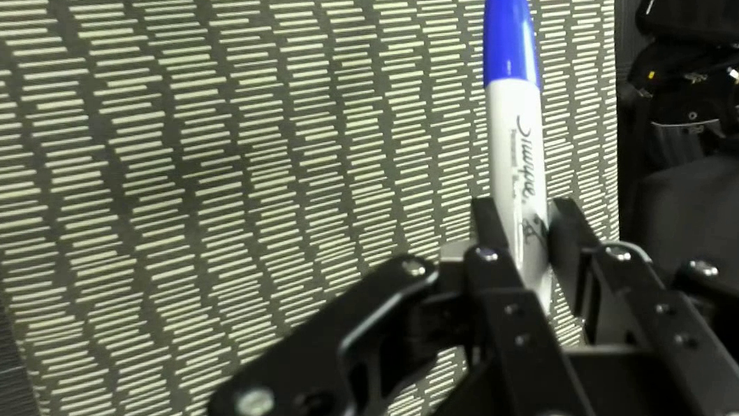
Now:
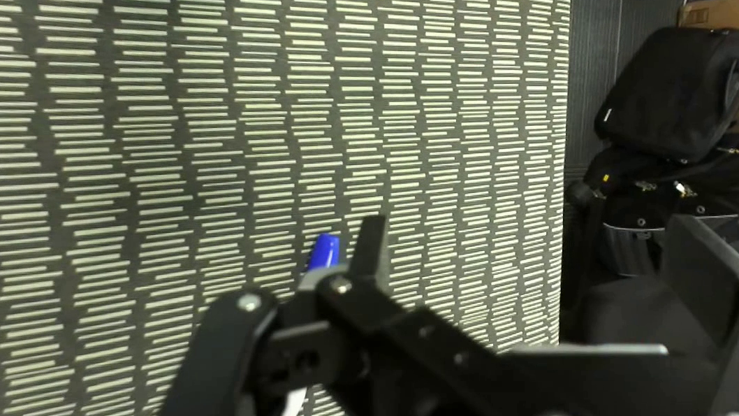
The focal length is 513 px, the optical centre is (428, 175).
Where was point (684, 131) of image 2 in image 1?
[736, 13]
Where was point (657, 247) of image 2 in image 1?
[711, 135]
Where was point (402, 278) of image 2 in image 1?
[451, 158]
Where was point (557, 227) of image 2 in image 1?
[610, 99]
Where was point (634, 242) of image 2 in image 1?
[685, 137]
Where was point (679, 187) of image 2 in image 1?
[733, 73]
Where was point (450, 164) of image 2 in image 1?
hidden
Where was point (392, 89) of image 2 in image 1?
out of view
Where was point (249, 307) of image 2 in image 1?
on the gripper
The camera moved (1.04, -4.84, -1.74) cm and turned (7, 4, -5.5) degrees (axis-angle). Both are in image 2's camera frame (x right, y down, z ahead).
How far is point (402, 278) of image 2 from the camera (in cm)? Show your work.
Match in image 1: (451, 158)
Lens distortion: small
Corrected for the turn = (451, 158) rotated by (-7, -4, 5.5) degrees = (414, 221)
Parallax in y = 221 - 278 = -57 px
Pixels from centre = 221 - 175 = 46 px
Depth = (focal length * move down - pixels from centre * move ahead) / parallax = (513 * (-4.84) - 46 * (-1.74)) / (-57) = (-2482.92 - (-80.04)) / (-57) = -2402.88 / (-57) = 42.2 cm
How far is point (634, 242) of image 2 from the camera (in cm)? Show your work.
Match in image 1: (685, 137)
Lens distortion: small
Corrected for the turn = (685, 137) rotated by (-7, -4, 5.5) degrees = (641, 222)
Parallax in y = 222 - 242 = -20 px
Pixels from centre = 222 - 175 = 47 px
Depth = (focal length * move down - pixels from centre * move ahead) / parallax = (513 * (-4.84) - 47 * (-1.74)) / (-20) = (-2482.92 - (-81.78)) / (-20) = -2401.14 / (-20) = 120.1 cm
